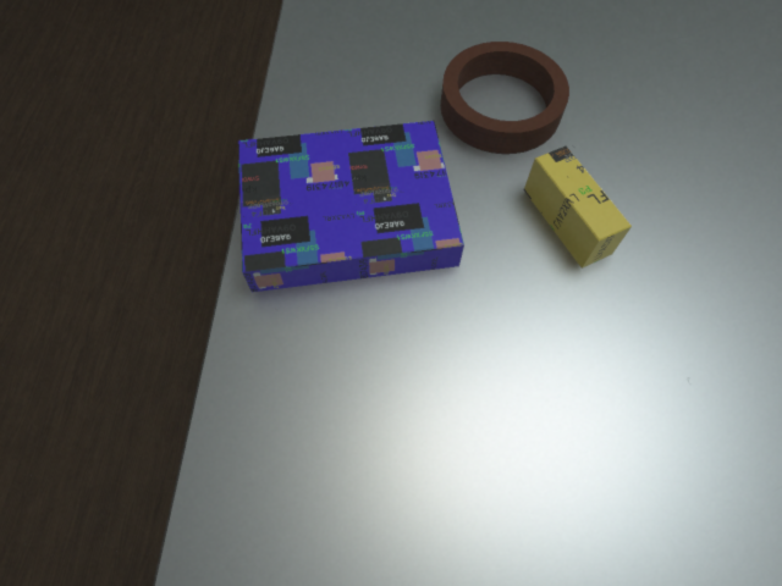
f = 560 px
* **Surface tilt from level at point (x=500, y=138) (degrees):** 89 degrees
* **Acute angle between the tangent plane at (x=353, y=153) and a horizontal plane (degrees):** 0 degrees
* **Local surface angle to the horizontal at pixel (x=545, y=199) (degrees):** 90 degrees
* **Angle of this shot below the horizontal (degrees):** 63 degrees
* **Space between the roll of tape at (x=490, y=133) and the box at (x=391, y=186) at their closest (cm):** 2 centimeters
